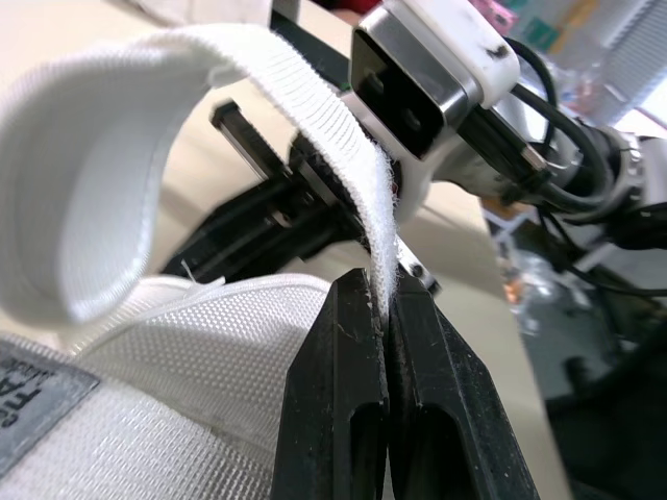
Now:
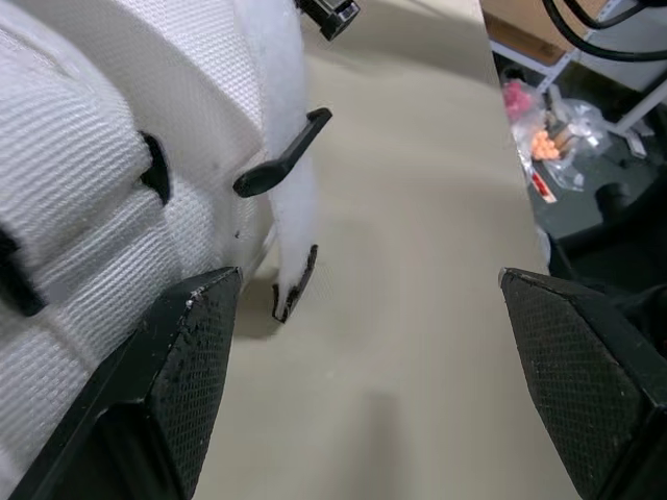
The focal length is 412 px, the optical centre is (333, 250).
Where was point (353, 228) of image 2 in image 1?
hidden
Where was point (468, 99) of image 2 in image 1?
[487, 316]
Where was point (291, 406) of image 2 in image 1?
out of view
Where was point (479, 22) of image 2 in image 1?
[485, 232]
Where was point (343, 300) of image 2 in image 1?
out of view
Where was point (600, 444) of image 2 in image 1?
on the gripper
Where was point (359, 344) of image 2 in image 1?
out of view
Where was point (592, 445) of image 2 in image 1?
on the gripper
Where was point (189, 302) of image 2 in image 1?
on the gripper
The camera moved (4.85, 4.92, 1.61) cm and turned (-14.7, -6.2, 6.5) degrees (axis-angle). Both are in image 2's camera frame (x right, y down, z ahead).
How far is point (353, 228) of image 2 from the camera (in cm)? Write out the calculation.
Same point in image 1: hidden, so can't triangulate
Depth by eye ≈ 15.4 cm
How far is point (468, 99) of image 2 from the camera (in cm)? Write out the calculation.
Same point in image 1: (487, 316)
Lens distortion: small
With the camera's turn undone = (487, 316) rotated by (14.7, 6.2, -6.5) degrees = (541, 189)
Disparity in y = 189 − 99 = 90 px
Pixels from centre = 189 − 250 = -61 px
Depth = (focal length × move down − pixels from centre × move ahead) ÷ disparity = (412 × 4.92 − (-61) × 1.61) ÷ 90 = (2027.04 − (-98.21)) ÷ 90 = 2125.25 ÷ 90 = 23.6 cm
